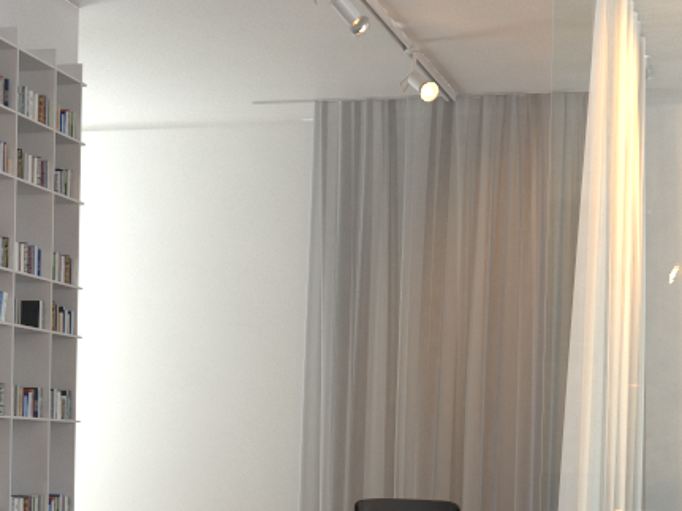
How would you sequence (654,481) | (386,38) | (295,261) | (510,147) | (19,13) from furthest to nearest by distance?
1. (295,261)
2. (510,147)
3. (386,38)
4. (19,13)
5. (654,481)

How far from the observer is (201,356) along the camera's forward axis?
7.80 metres

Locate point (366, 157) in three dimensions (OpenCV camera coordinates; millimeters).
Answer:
(133, -488, 7295)

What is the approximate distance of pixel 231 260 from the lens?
25.7 feet

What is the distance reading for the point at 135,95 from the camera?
24.7 feet

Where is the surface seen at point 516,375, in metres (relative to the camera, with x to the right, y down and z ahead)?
(0.87, 0.59, 6.93)

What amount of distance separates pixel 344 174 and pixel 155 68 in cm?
106

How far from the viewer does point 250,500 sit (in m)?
7.60

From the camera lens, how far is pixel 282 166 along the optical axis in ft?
25.6

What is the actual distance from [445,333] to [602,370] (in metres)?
3.21

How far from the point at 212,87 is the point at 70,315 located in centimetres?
212

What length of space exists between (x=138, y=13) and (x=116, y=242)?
7.05ft

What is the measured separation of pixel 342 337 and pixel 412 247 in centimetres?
58

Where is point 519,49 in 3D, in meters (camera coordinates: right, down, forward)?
(0.80, -0.90, 6.41)

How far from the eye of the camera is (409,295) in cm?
711

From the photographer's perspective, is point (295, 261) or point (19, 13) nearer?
point (19, 13)

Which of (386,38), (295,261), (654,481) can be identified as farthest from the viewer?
(295,261)

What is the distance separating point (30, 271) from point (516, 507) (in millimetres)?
2775

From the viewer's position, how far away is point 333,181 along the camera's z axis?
7.34m

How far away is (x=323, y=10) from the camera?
19.7 feet

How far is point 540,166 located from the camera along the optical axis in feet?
23.0

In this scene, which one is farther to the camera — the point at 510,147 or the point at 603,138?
the point at 510,147
